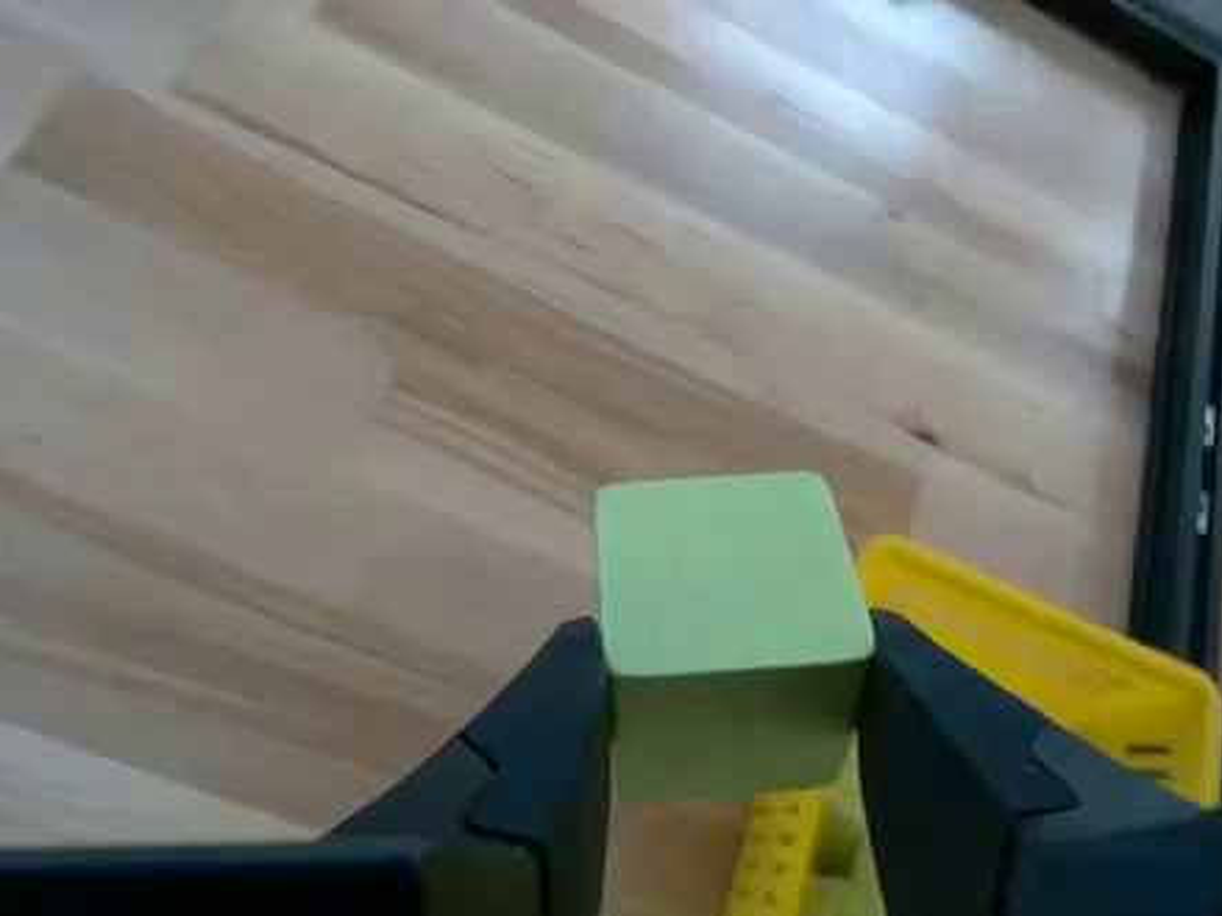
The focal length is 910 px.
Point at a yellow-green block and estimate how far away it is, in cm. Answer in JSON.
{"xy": [730, 613], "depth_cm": 9.9}
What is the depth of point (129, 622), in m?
0.22
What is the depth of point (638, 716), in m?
0.10
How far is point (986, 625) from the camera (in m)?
0.24
